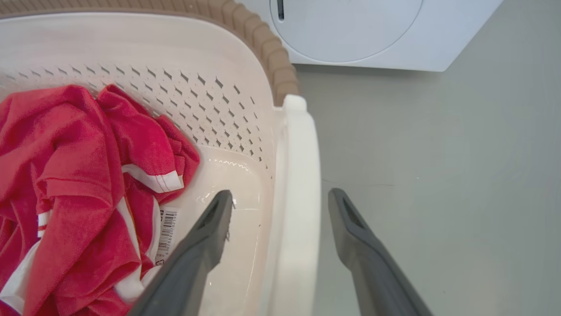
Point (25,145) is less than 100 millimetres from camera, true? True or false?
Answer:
false
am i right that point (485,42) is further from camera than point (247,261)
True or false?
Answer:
true
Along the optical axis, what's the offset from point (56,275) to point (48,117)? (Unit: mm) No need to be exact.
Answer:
around 29 millimetres
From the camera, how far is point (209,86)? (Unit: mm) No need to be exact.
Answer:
around 162 millimetres
